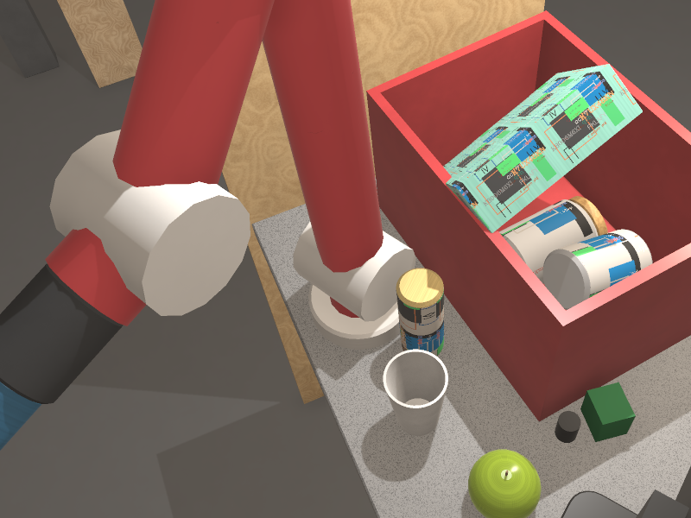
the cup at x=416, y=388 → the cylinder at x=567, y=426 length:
17.4 cm
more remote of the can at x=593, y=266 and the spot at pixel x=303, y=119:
the can at x=593, y=266
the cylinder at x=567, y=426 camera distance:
84.3 cm
